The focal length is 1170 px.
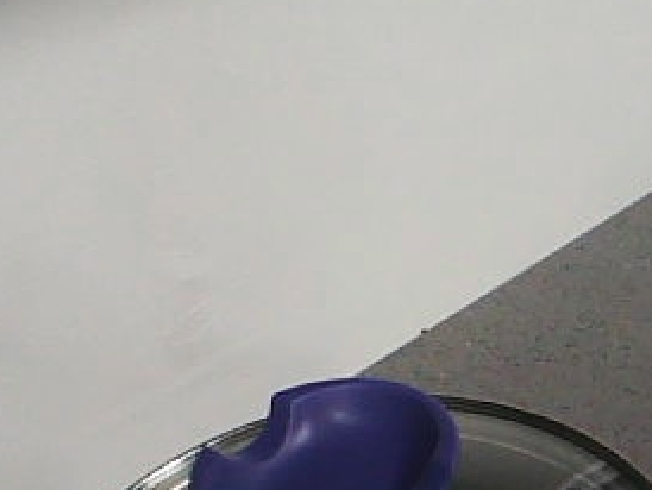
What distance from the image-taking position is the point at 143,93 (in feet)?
1.638

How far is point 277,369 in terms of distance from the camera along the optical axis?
1.917ft

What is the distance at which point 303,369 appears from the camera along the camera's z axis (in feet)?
1.956

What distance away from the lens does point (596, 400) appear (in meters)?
0.566

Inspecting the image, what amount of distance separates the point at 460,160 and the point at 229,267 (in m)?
0.152

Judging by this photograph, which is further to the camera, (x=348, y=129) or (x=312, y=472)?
(x=348, y=129)

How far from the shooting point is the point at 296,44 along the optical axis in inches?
21.34

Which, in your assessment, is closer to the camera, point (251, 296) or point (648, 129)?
point (251, 296)

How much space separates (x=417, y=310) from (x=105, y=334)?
0.621 feet

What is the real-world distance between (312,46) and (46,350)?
0.181m

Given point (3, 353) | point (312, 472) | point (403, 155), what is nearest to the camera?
point (312, 472)

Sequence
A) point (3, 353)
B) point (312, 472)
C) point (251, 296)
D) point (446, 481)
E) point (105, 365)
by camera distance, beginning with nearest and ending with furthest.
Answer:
point (446, 481), point (312, 472), point (3, 353), point (105, 365), point (251, 296)

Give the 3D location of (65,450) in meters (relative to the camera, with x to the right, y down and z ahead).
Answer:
(-0.111, 0.089, 0.518)

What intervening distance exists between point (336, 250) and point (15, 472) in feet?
0.600

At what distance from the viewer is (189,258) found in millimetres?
534

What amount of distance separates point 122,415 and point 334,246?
0.434ft

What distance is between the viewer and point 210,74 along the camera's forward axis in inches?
20.39

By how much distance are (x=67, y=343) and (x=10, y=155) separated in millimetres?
85

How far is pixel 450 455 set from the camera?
250 millimetres

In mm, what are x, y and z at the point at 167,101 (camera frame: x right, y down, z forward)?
(-66, -61, 507)

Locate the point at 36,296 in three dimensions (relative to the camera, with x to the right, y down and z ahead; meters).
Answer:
(-0.116, 0.021, 0.491)

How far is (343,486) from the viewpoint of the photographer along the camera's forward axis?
26.1 cm
